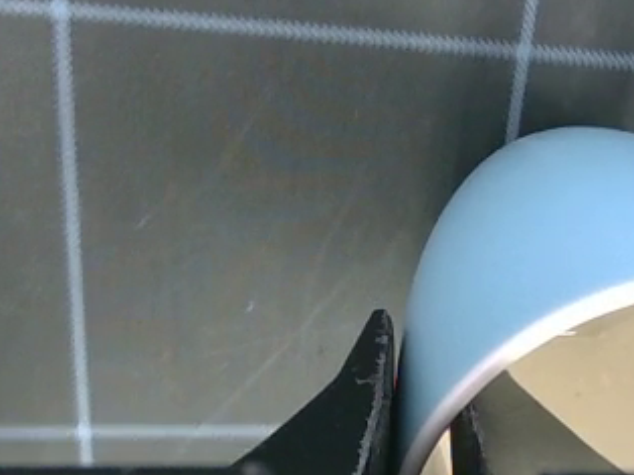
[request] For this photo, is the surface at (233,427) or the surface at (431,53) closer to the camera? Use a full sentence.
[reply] Between the surface at (431,53) and the surface at (233,427), the nearer to the camera turns out to be the surface at (431,53).
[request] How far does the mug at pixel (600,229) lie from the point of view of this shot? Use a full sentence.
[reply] The z-distance from the camera to the mug at pixel (600,229) is 102 mm.
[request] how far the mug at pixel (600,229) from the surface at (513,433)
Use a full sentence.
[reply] A string stretched from the mug at pixel (600,229) to the surface at (513,433) would measure 30 mm.
